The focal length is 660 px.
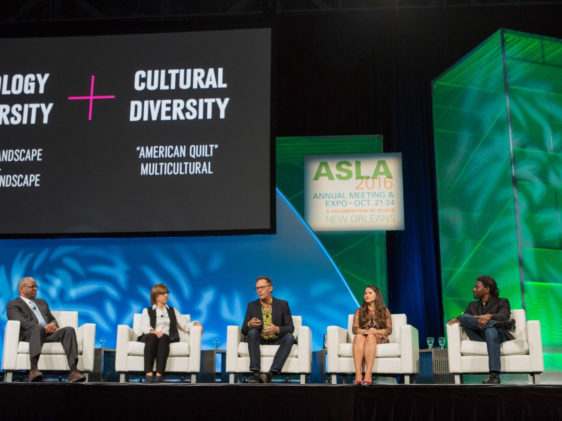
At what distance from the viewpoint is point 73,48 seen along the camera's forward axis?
20.0 feet

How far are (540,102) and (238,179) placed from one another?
265 centimetres

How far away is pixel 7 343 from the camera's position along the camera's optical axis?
15.2ft

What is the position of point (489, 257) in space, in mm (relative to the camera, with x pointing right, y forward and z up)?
(1836, 5863, -414)

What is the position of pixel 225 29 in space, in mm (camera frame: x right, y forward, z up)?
(-511, 6050, 1664)

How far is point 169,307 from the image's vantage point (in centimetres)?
495

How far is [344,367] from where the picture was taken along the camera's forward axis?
4.65 meters

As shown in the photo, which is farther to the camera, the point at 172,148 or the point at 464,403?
the point at 172,148

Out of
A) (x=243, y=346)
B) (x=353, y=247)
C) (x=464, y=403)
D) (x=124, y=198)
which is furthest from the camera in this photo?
(x=353, y=247)

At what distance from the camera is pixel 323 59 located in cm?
732

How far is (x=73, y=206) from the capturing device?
18.9 ft

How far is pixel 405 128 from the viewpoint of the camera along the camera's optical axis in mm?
7006

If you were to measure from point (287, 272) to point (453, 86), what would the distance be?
8.31ft

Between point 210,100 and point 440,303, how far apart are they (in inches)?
121

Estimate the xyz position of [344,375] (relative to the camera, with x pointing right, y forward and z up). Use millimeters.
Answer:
(456, 4767, -1193)

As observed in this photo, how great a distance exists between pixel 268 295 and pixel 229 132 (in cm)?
164

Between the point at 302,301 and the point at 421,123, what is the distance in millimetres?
2399

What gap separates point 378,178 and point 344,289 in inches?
47.4

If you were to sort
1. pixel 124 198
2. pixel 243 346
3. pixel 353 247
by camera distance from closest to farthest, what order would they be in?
pixel 243 346, pixel 124 198, pixel 353 247

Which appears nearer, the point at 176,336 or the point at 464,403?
the point at 464,403

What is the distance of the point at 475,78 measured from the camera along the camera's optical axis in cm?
622

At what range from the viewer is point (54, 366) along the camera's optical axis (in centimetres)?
464
